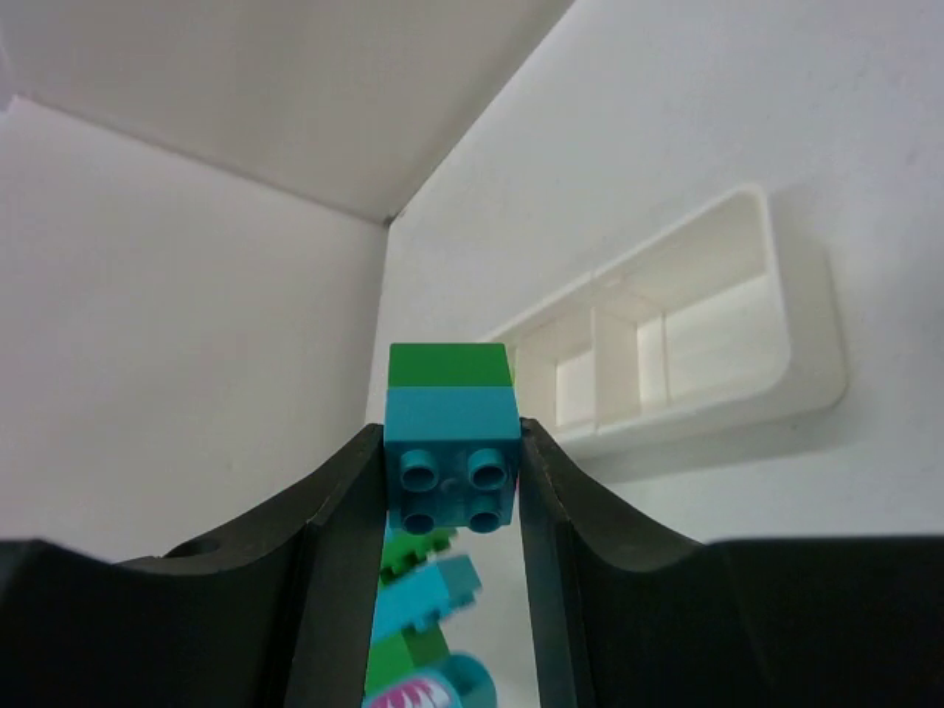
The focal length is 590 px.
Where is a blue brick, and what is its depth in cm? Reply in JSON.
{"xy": [450, 438], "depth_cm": 13.2}
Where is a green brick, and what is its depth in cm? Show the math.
Position in the image: (418, 365)
Opposite edges: (390, 365), (508, 365)
Apparent size = 508 - 390 = 118 px
True size ≈ 3.1 cm
Distance = focal length × true size / apparent size = 590 × 3.1 / 118 = 15.5 cm
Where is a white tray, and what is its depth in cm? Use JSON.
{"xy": [702, 332], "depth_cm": 33.4}
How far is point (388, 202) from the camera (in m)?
0.956
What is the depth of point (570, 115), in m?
0.525
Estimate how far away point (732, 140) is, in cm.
34.8
